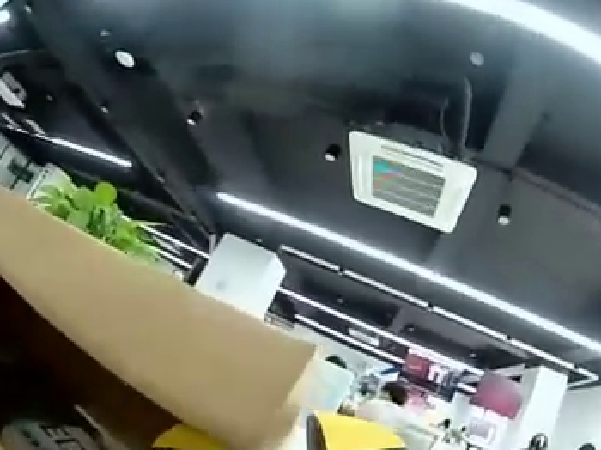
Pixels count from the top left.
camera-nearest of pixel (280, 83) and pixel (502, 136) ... pixel (502, 136)
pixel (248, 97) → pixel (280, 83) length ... 0.39m
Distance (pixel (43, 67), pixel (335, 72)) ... 3.69m
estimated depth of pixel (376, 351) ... 5.57m
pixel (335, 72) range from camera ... 2.39m
